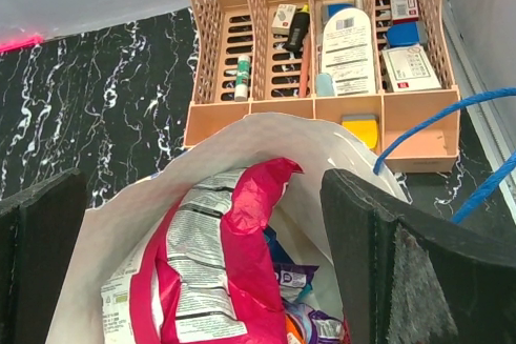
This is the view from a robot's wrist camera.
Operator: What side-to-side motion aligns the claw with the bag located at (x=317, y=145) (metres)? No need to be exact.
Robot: Should be 0.08 metres to the right.
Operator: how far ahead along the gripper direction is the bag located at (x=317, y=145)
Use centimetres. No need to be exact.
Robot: Approximately 11 centimetres.
